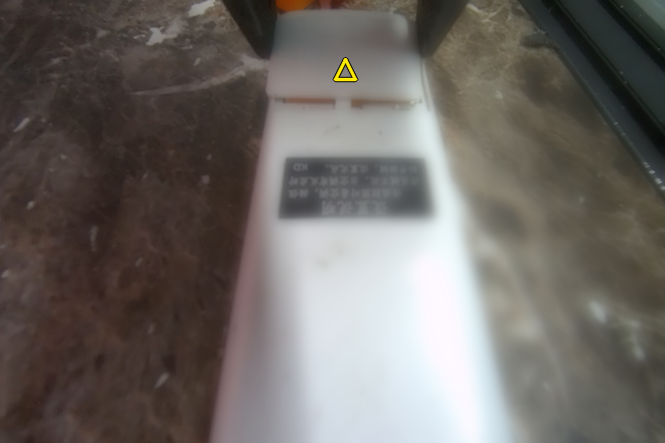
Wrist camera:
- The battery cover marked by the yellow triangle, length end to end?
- 4.6 centimetres
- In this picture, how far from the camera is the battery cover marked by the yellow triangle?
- 8.5 centimetres
